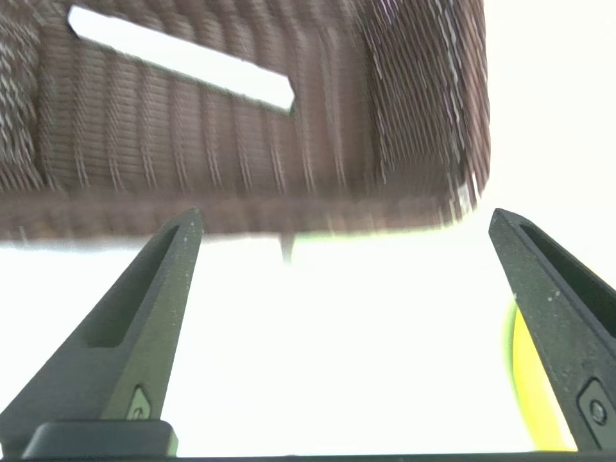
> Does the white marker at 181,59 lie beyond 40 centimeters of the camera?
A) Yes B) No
B)
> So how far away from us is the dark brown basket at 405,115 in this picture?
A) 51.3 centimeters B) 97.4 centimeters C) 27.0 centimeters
C)
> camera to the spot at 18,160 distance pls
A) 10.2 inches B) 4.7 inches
A)
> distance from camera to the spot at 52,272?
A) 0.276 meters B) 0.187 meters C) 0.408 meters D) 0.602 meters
A)
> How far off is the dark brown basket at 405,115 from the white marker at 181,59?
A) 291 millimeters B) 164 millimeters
B)
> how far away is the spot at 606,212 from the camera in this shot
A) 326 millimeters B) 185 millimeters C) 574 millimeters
A)
